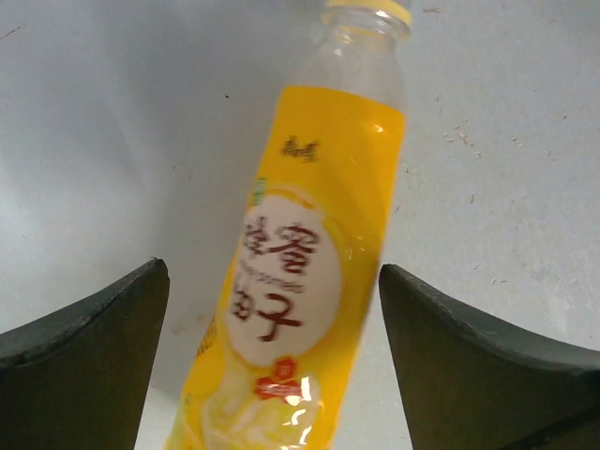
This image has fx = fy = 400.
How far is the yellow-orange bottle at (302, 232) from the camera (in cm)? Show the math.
Physical size: about 4.6 cm
Edge pixels: (246, 215), (379, 255)
Size in the image = sqrt((379 - 246)^2 + (255 - 215)^2) = 139 px
Distance from the camera = focal length * physical size / size in the image = 400 * 4.6 / 139 = 13.2 cm
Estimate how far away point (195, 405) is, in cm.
13.1
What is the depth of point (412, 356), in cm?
11.4
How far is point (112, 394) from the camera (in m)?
0.102
